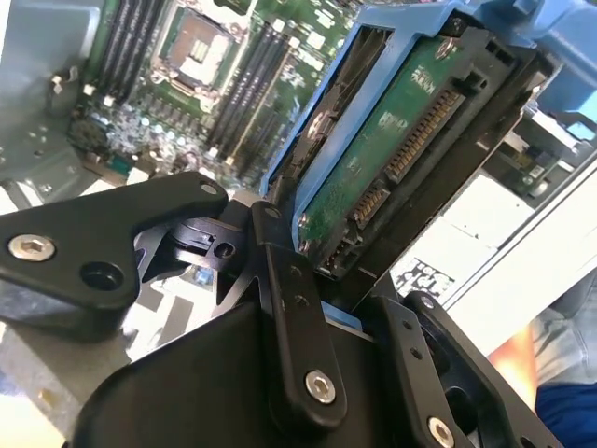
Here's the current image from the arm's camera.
> Is the spot at pixel (465, 386) more remote from the camera than the spot at pixel (110, 257)?
Options: No | Yes
Yes
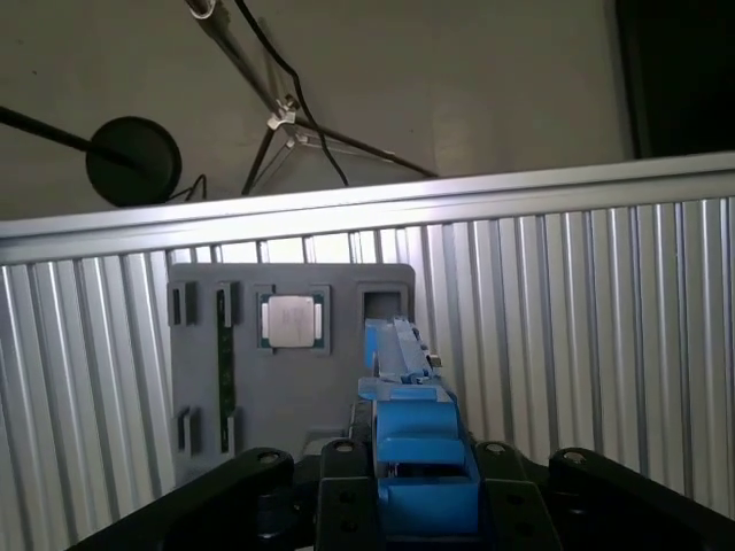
> Is the spot at pixel (265, 109) more remote from the camera than the spot at pixel (507, 373)?
Options: No | Yes
Yes
